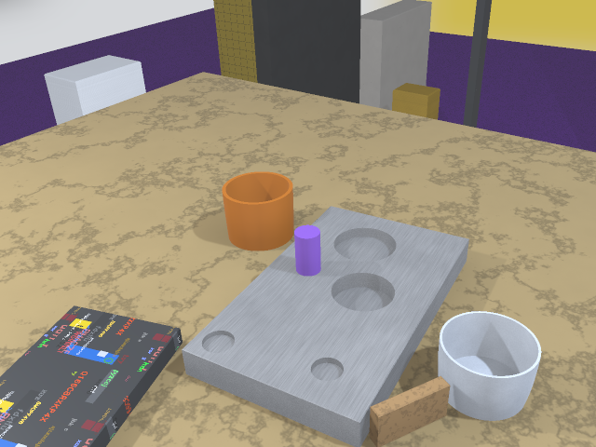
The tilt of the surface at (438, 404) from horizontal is 90°.
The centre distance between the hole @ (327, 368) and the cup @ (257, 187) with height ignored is 0.21m.
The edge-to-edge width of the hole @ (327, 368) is 0.02m.
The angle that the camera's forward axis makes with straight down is 59°.
